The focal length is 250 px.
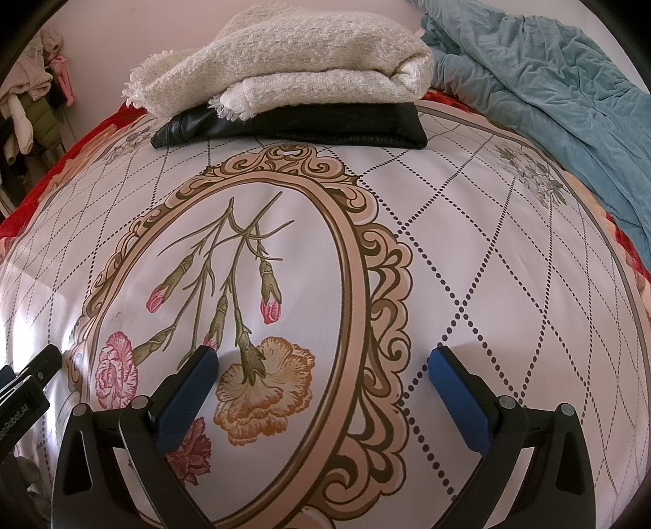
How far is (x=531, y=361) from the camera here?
0.101 metres

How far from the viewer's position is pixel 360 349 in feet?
0.366

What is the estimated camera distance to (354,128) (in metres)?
0.228

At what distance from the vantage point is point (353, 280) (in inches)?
5.28

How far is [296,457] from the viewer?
81 mm

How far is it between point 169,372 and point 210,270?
63 millimetres

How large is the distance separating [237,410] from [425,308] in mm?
104

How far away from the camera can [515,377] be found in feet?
0.317

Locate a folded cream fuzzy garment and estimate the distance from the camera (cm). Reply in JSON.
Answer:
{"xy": [293, 61], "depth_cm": 17.6}

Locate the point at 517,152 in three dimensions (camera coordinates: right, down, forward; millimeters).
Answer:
(309, -200, 293)

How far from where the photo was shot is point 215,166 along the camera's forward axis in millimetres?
211

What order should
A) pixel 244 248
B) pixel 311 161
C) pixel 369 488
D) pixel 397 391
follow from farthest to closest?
pixel 311 161, pixel 244 248, pixel 397 391, pixel 369 488

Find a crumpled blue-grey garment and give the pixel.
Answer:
(549, 94)

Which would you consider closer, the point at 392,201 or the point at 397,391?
the point at 397,391

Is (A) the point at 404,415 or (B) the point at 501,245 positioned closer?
(A) the point at 404,415

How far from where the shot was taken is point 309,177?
194 mm

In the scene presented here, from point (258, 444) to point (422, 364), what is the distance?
0.081m

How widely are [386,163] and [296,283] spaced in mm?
153

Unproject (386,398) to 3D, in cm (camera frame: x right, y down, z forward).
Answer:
(2.4, 5.4, 9.8)

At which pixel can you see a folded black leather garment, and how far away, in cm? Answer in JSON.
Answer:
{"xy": [326, 122], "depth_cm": 22.4}
